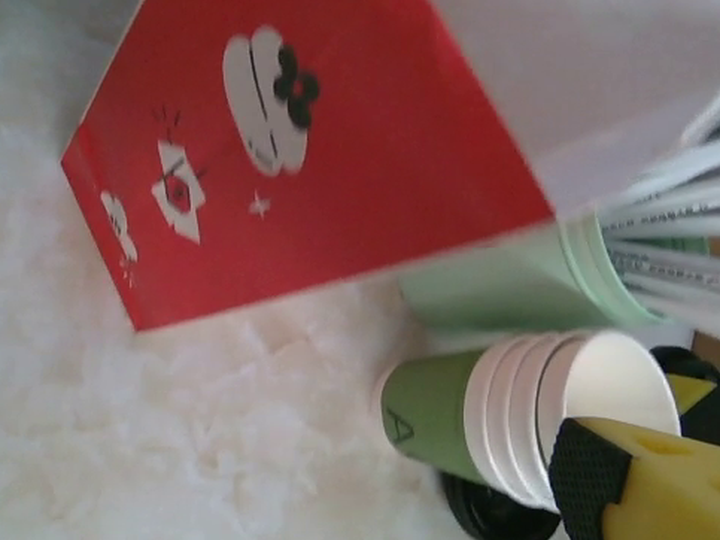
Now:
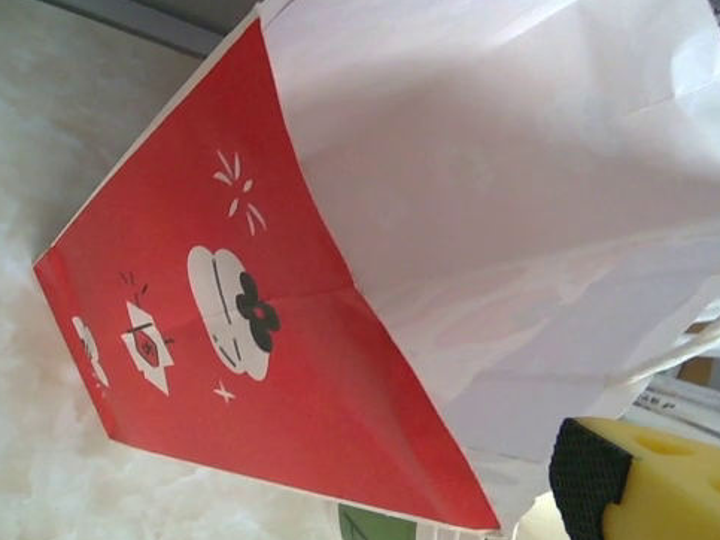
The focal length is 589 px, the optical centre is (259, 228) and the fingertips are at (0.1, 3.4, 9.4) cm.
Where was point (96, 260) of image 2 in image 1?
[127, 110]
